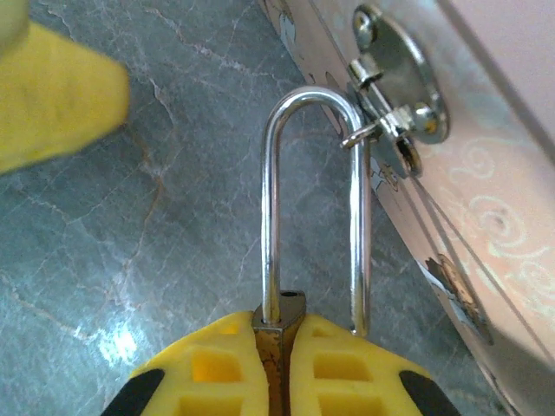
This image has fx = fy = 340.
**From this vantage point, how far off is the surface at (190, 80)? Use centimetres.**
about 13.8 cm

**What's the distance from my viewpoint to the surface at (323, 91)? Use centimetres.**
about 7.3 cm

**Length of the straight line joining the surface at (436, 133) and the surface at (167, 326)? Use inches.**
about 4.4 in

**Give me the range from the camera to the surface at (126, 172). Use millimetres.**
about 136 mm

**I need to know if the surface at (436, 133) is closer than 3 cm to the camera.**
no

